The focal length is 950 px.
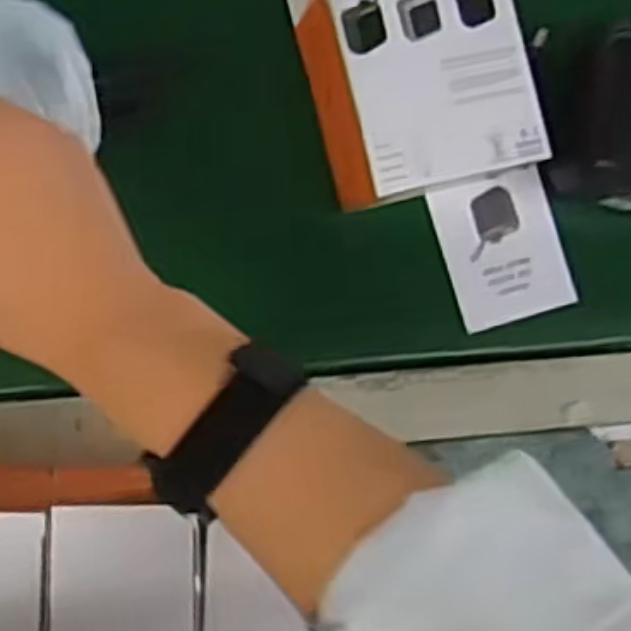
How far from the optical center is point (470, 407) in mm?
565

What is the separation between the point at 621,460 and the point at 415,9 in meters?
0.284

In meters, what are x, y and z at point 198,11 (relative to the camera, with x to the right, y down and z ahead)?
(-0.074, -0.192, 0.592)

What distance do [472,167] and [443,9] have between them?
0.083m

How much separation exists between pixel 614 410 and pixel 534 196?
13.2 centimetres

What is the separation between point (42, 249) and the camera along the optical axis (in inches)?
13.03

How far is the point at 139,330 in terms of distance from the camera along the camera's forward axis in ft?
1.108

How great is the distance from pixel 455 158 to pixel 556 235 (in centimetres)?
11.0

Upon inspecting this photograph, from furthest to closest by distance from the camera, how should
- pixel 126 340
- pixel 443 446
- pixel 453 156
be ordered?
1. pixel 443 446
2. pixel 453 156
3. pixel 126 340

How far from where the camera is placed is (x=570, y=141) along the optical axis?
1.848ft

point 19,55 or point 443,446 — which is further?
point 443,446

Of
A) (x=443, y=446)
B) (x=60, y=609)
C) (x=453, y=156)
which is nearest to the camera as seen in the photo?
(x=60, y=609)

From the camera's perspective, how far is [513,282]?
58.0 centimetres

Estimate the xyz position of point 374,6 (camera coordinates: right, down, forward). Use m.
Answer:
(0.029, -0.159, 0.495)

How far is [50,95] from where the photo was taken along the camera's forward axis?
0.420 meters

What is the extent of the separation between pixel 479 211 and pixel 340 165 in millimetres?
98

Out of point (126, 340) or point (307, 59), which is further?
point (307, 59)

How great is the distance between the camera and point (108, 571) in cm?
40.3

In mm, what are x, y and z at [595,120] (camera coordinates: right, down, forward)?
(152, -108, 552)

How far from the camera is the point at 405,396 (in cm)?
55.3

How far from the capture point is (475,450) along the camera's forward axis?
1.868ft

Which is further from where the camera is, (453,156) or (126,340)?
(453,156)
